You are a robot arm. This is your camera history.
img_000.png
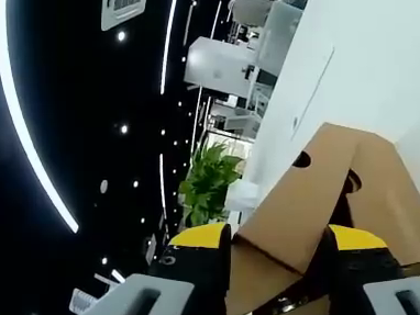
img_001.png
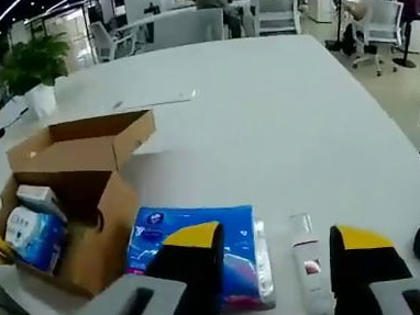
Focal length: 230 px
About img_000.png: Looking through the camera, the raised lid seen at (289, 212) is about 12.2 centimeters away.
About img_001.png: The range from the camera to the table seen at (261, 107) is 49.5 centimeters.
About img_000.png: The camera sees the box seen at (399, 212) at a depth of 12.5 centimeters.
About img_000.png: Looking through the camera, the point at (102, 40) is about 242.9 centimeters away.
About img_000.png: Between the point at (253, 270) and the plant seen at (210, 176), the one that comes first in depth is the point at (253, 270).
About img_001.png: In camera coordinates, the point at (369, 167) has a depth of 30.2 centimeters.
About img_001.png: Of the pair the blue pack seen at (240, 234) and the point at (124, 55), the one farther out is the point at (124, 55).
